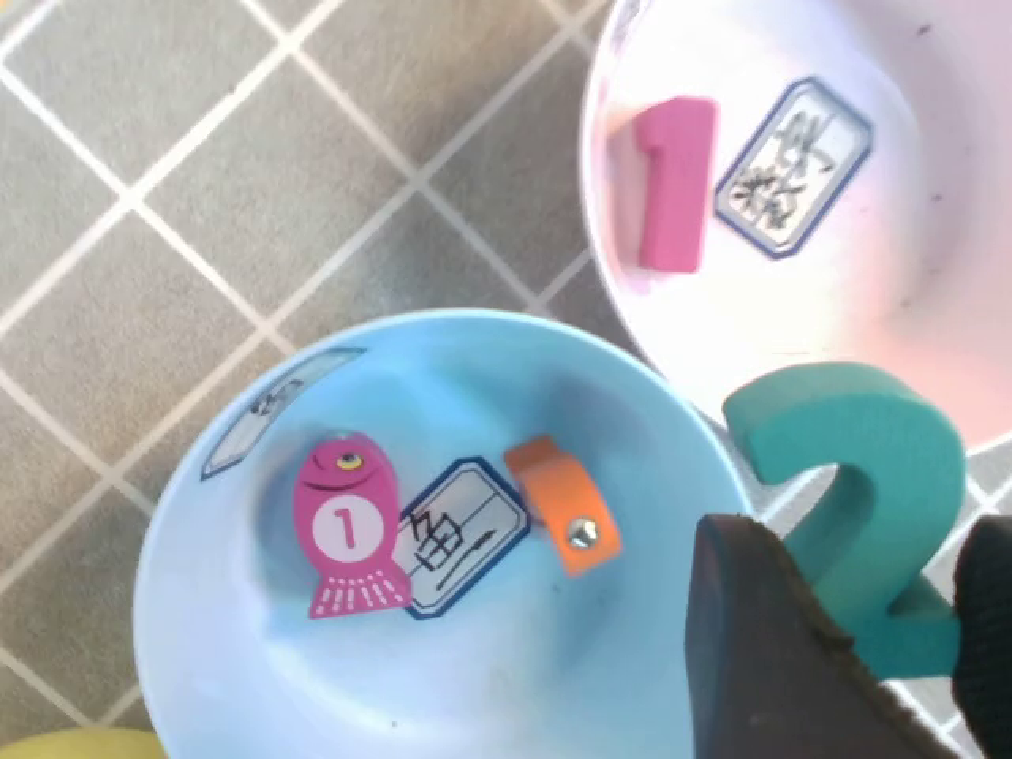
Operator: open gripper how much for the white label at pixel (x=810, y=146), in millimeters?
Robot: About 24 millimeters across.
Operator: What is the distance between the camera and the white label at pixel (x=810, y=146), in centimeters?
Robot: Roughly 22 centimeters.
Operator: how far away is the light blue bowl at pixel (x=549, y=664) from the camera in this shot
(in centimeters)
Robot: It's roughly 23 centimeters from the lens.
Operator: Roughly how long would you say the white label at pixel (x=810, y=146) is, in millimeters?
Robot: Estimated 37 millimeters.
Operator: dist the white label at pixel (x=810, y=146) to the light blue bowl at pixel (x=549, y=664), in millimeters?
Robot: ~136 millimeters
